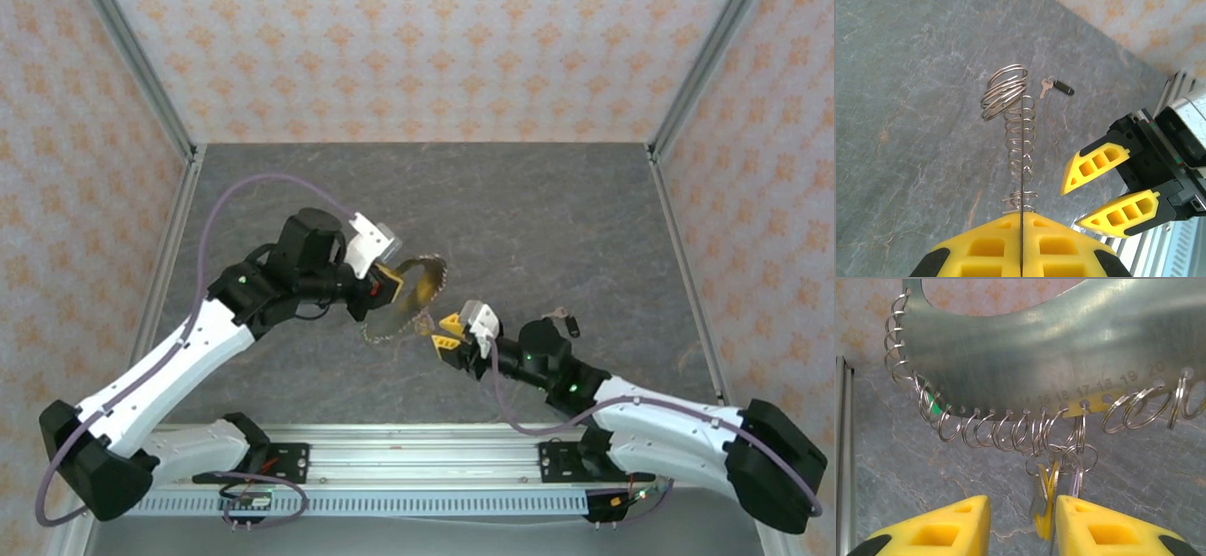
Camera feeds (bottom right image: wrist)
What distance separates the surface at 1180,449 from the camera? Use a full sentence.
The surface at 1180,449 sits 13.4 in from the camera.
Can you tell me whether the surface at 954,474 or the surface at 903,329 is closer to the camera? Use a full sentence.
From the camera's viewpoint, the closer of the surface at 954,474 and the surface at 903,329 is the surface at 903,329.
How far does the surface at 1026,461 lie from the point of view of this shot? Use a full sentence.
The estimated depth of the surface at 1026,461 from the camera is 12.7 in.
Of the surface at 1014,310 and the surface at 1085,458, which is a longer way from the camera? Use a full sentence.
Measured from the camera, the farther of the surface at 1014,310 and the surface at 1085,458 is the surface at 1014,310.
depth from camera for the surface at 1034,526
Use a full sentence.
In this image, the depth of the surface at 1034,526 is roughly 10.4 in.
If you measured straight from the surface at 954,474 to the surface at 1085,458 with a ruler, what would you get? Reply in plain English.
Straight-line distance, the surface at 954,474 to the surface at 1085,458: 6.4 in.
